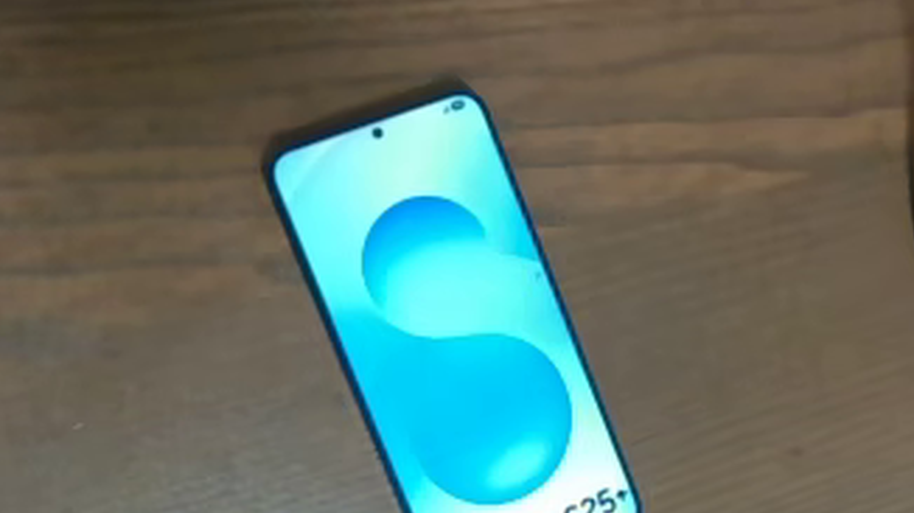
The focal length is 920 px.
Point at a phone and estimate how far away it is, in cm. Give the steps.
Location: (393, 180)
Edges: (351, 385), (562, 301)
Span in the image = sqrt((562 - 351)**2 + (385 - 301)**2) = 227 px
Actual span ~ 7.5 cm
Distance from the camera = focal length * actual span / span in the image = 920 * 7.5 / 227 = 30.4 cm
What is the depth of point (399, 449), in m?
0.285
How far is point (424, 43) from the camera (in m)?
0.301
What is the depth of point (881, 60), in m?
0.362
